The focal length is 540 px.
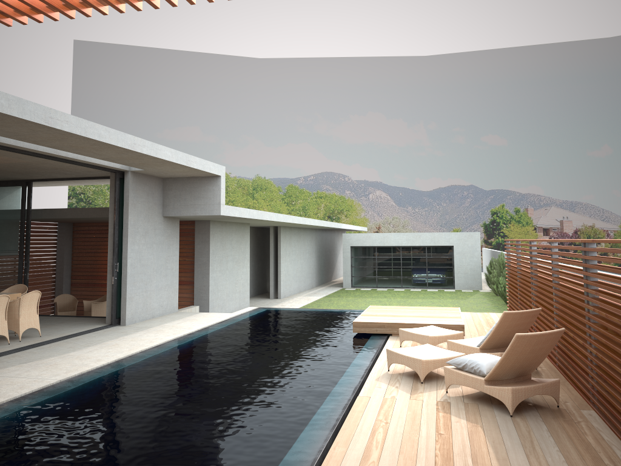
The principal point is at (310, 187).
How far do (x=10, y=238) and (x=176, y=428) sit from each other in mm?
10019

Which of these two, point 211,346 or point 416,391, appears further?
point 211,346

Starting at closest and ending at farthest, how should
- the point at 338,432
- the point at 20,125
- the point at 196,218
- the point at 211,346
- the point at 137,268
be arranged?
the point at 338,432 → the point at 20,125 → the point at 211,346 → the point at 137,268 → the point at 196,218

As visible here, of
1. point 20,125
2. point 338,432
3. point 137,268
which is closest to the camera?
point 338,432

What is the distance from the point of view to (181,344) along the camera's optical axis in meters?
9.19

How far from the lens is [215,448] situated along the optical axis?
4574mm

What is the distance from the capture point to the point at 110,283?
37.3 feet

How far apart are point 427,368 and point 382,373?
724mm

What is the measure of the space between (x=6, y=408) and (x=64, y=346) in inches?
135

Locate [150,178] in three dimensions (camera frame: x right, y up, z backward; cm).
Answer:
(-369, 23, -1232)

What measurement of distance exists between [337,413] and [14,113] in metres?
5.11

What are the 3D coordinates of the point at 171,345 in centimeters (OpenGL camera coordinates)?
(-236, -267, -909)

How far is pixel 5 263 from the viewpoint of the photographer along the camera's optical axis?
13.0 meters

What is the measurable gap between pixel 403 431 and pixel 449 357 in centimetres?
201

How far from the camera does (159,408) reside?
568 cm

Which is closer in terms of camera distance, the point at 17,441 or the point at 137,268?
the point at 17,441

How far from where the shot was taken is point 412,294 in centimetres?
2379

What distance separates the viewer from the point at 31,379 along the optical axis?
6.89 meters

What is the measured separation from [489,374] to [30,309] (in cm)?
803

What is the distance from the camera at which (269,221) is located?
1712cm

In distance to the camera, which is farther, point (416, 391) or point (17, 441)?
point (416, 391)

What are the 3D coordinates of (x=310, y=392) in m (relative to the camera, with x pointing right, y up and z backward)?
(0.00, -2.37, -6.23)

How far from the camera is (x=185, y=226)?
15.9m
